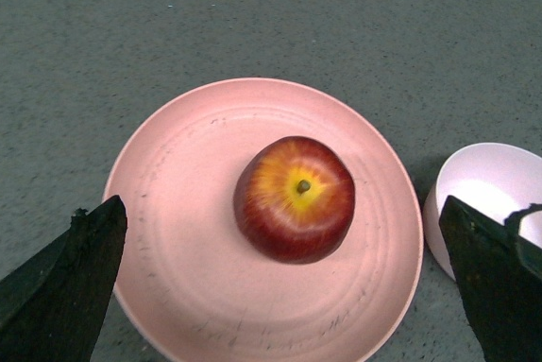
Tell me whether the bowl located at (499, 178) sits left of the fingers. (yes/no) No.
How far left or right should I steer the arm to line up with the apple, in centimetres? Right by 2.1 cm.
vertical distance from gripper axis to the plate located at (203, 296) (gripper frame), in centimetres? Down by 14.9 cm.
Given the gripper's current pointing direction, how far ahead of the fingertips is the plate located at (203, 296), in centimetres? 8.8 cm.
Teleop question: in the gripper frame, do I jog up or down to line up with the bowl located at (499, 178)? Down.
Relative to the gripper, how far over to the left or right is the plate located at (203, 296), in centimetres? Left by 3.7 cm.
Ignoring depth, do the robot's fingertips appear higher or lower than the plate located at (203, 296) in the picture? Higher.
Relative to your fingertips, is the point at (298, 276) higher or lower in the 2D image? Lower.
